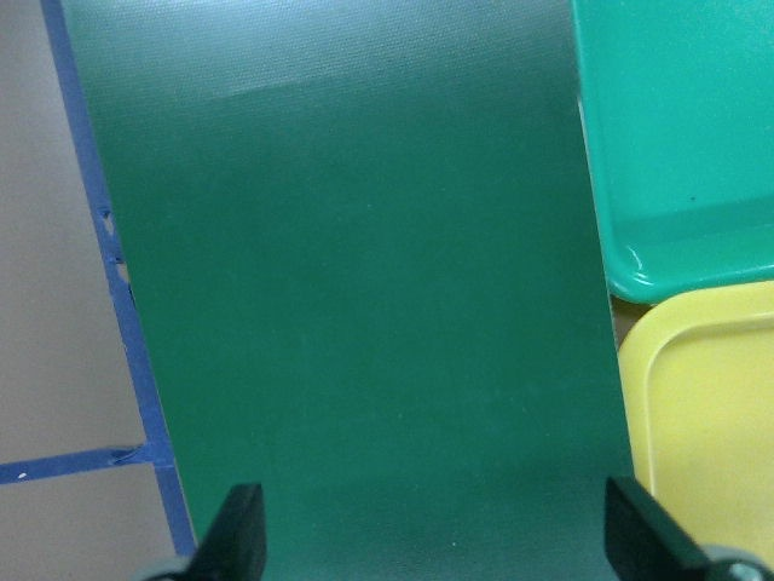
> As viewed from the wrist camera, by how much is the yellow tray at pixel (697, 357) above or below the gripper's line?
Up 1.8 cm.
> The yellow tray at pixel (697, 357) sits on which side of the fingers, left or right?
Right.
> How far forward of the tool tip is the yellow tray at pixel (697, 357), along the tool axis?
9.1 cm.
